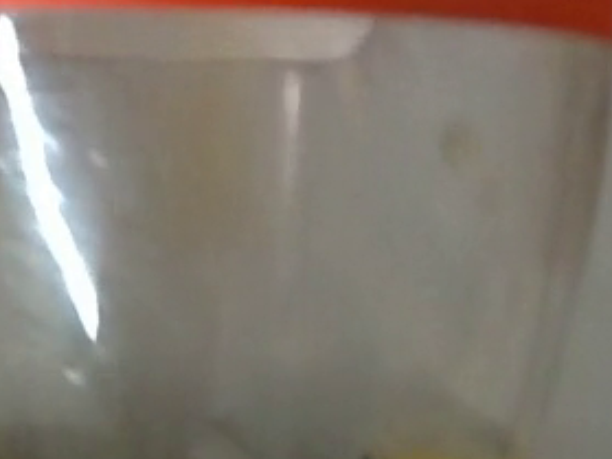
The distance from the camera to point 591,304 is 101 millimetres.
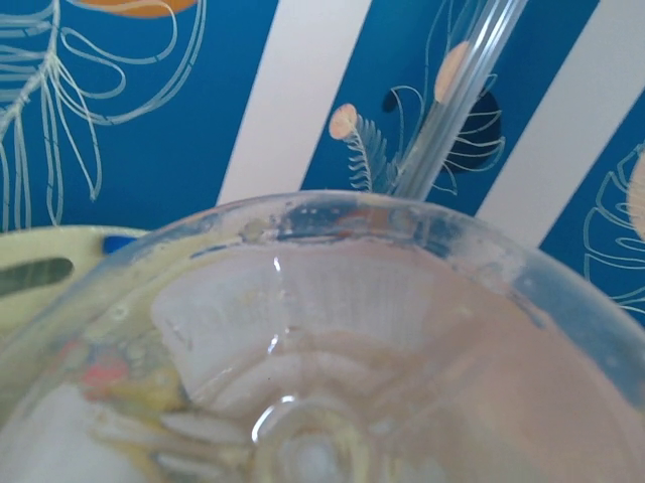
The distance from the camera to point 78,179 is 344 millimetres.
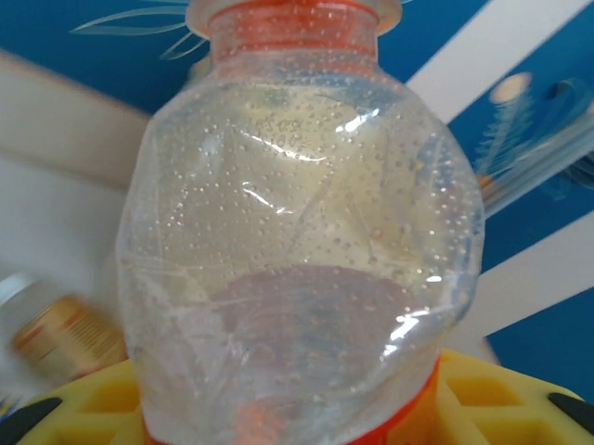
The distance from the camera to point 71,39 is 350 millimetres.
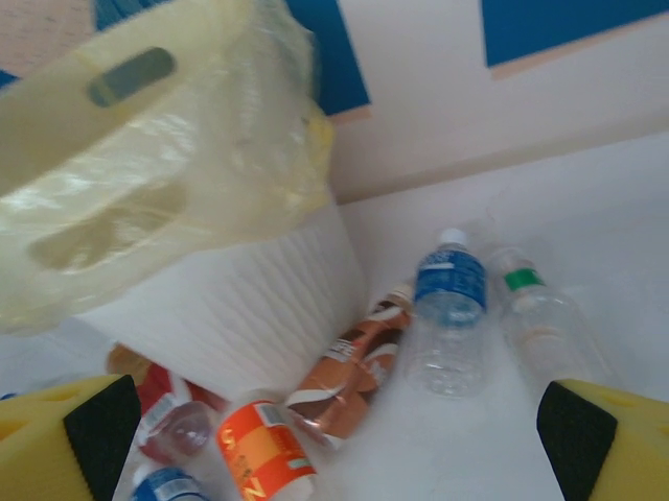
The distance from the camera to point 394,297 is 395 millimetres.
